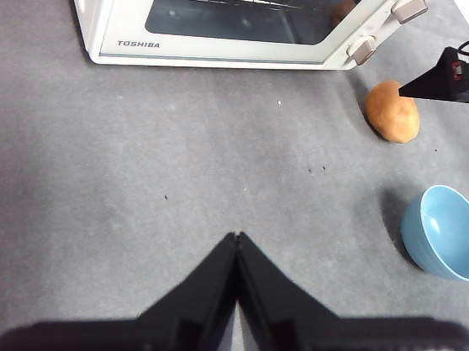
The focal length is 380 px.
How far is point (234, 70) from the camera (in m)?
0.481
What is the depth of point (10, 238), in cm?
29.7
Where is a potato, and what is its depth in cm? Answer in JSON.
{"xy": [393, 112], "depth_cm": 52.8}
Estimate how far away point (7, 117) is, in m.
0.334
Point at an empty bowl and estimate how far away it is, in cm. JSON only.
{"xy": [448, 231], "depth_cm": 51.3}
